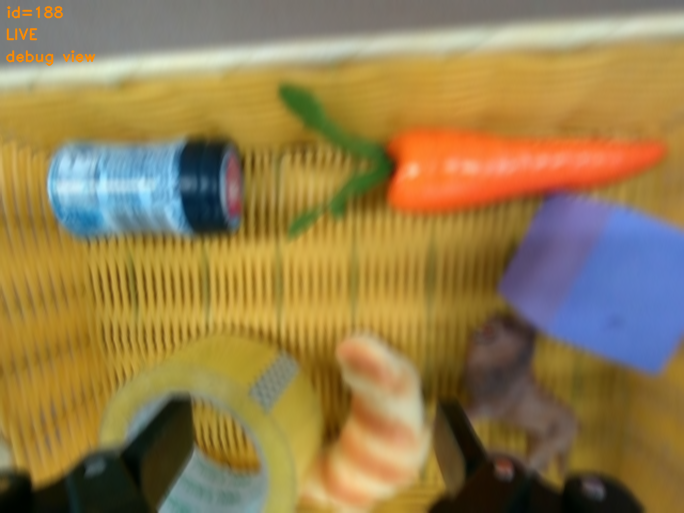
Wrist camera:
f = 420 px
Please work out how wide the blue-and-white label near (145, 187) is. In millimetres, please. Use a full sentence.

For the blue-and-white label near (145, 187), the width is 58 mm.

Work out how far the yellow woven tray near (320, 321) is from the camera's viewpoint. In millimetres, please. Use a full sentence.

The yellow woven tray near (320, 321) appears at a camera distance of 247 mm.

